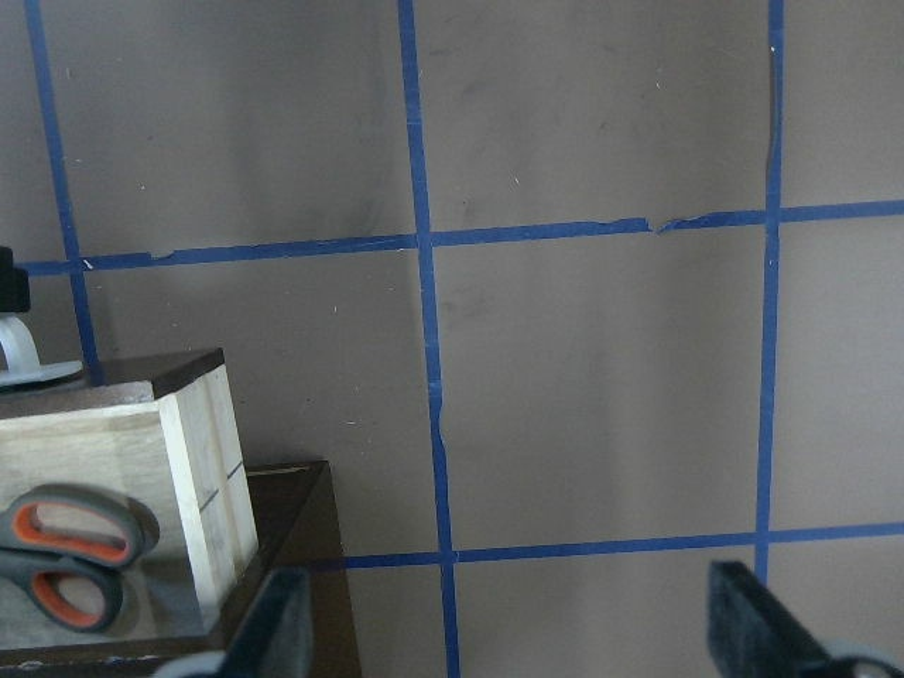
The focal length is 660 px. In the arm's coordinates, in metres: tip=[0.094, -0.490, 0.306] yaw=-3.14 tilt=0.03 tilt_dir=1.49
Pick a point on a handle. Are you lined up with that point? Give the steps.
Handle: pixel (115, 544)
Going straight down, the gripper lands at: (476, 361)
Gap right in the picture ≈ -0.184 m
Gap up in the picture ≈ -0.063 m
Picture right, in the arm's axes = (cos(yaw), sin(yaw)) = (cos(-3.14), sin(-3.14)) = (-1.000, -0.002)
Picture up, in the arm's axes = (-sin(yaw), cos(yaw)) = (0.002, -1.000)
Move = gap right × picture right + gap up × picture up = -0.184 × (-1.000, -0.002) + (-0.063) × (0.002, -1.000) = (0.184, 0.063) m
Target = tip + move = (0.094, -0.490) + (0.184, 0.063) = (0.278, -0.427) m
Length of the move = √(0.184² + 0.063²) = 0.194 m
Lined up (within 0.02 m)? 0.194 ≥ 0.02, so no
